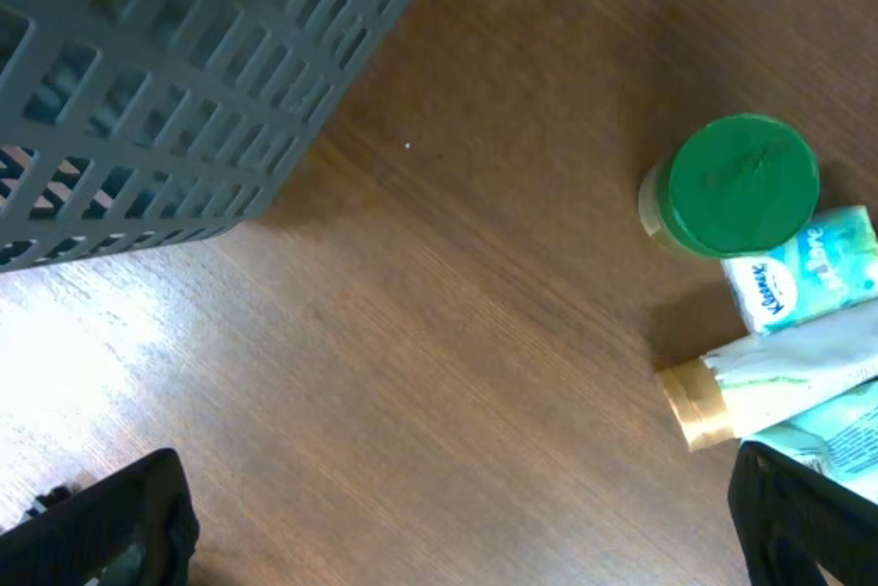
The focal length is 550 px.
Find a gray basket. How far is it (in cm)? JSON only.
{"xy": [131, 92], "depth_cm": 18.2}
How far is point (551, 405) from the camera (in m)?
0.352
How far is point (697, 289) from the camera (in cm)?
33.7
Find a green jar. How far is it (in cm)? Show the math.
Pixel: (731, 194)
Edges: (688, 141), (775, 245)
Size in pixels = sqrt((775 - 688)**2 + (245 - 141)**2) = 136 px
Physical size ~ 6.2 cm
Depth = focal length * physical size / size in pixels = 550 * 6.2 / 136 = 25.1 cm
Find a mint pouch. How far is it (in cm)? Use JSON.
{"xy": [819, 274], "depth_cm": 29.7}
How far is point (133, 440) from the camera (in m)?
0.397
